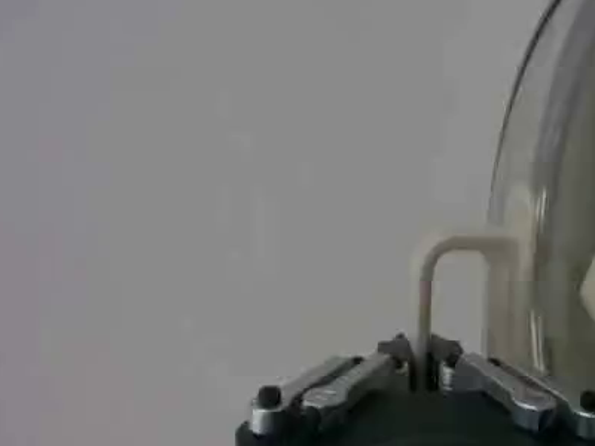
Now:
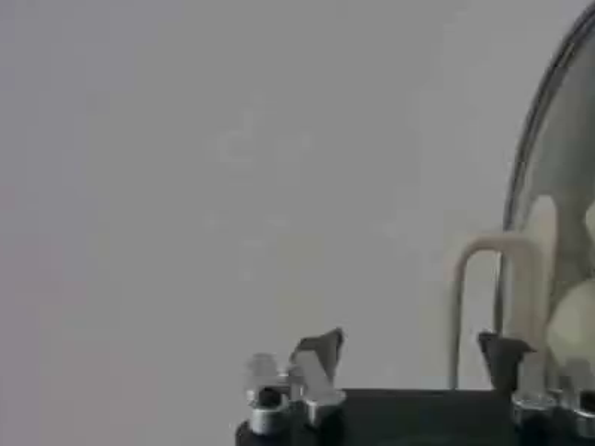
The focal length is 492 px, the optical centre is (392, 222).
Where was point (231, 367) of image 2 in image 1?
[249, 329]
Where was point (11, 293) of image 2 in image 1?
[23, 258]
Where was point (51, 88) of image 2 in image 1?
[47, 43]
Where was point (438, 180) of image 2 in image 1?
[458, 131]
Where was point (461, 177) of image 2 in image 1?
[483, 127]
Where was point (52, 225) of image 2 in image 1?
[59, 187]
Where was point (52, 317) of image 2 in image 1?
[66, 281]
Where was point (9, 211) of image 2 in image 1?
[15, 174]
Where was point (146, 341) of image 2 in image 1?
[162, 304]
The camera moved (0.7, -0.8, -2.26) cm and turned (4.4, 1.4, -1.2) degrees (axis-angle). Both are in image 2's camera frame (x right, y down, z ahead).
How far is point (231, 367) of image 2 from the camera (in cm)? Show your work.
Same point in image 1: (249, 329)
Lens distortion: small
Without the rotation = (249, 329) rotated by (-4.4, -1.4, 1.2) degrees = (230, 367)
Disparity in x = 230 − 231 = -1 px, too small to triangulate
Estimated depth ≈ 51.3 cm
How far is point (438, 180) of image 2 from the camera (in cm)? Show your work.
Same point in image 1: (458, 131)
Lens distortion: small
Without the rotation = (458, 131) rotated by (-4.4, -1.4, 1.2) degrees = (447, 171)
Disparity in x = 447 − 438 = 9 px, too small to triangulate
Estimated depth ≈ 51.3 cm
